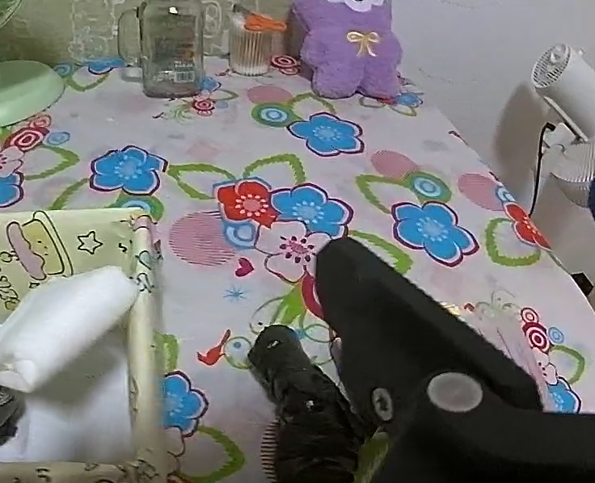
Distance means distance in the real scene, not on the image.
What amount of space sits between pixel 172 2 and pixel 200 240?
0.290 m

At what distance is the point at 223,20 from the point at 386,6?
0.772ft

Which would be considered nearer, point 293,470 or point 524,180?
point 293,470

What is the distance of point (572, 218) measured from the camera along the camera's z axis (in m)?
1.207

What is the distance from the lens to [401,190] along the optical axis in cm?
47.9

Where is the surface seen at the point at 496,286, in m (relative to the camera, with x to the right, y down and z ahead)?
(0.170, 0.039, 0.396)

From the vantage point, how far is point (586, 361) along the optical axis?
1.138 feet

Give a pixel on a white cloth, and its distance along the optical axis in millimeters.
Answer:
[66, 325], 180 millimeters

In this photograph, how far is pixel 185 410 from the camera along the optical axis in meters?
0.281

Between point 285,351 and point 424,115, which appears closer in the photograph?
point 285,351

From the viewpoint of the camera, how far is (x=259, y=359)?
0.291 metres

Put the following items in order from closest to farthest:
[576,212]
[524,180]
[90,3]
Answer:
[90,3] → [524,180] → [576,212]

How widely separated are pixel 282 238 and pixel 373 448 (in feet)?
0.620

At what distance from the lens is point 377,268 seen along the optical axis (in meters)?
0.089

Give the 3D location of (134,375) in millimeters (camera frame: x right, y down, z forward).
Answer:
(-64, 55, 188)

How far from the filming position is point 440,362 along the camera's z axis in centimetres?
7.2

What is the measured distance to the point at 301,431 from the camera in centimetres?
25.5

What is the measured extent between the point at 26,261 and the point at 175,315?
0.113m
